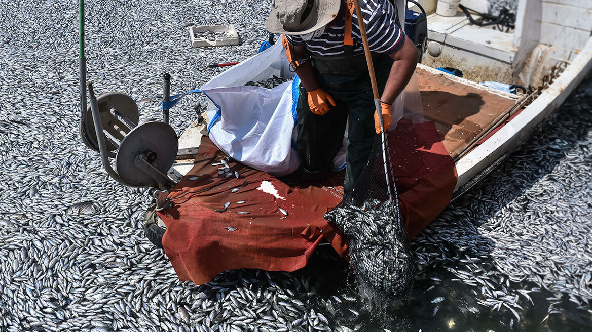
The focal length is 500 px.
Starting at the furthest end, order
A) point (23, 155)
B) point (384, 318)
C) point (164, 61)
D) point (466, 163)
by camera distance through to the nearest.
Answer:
point (164, 61) > point (23, 155) > point (466, 163) > point (384, 318)

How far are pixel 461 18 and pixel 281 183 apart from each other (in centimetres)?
518

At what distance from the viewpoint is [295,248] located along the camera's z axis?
12.6ft

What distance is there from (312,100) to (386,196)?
0.97m

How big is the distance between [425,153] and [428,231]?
0.73 meters

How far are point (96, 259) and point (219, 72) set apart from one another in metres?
3.65

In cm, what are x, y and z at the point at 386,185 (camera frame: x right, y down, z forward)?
(66, 15, 361)

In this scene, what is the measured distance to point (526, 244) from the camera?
4336 mm

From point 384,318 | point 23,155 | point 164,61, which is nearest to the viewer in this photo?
point 384,318

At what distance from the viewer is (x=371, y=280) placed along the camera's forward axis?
3533 mm

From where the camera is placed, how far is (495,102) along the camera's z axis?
5535 mm

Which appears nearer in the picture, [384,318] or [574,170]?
[384,318]

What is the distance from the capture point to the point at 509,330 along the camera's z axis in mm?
3664

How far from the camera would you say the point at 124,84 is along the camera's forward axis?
6.85 m

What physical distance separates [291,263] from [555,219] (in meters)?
2.55

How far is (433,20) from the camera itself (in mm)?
7934

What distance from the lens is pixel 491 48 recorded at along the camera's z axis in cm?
701

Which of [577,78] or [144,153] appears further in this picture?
[577,78]

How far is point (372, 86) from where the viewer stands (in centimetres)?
327

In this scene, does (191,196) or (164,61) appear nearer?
(191,196)

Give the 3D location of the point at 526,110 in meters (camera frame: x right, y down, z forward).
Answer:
(2.48, -0.60, 5.34)

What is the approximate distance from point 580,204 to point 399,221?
2.31 meters

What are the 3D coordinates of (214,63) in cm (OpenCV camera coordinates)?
(-118, -149, 718)
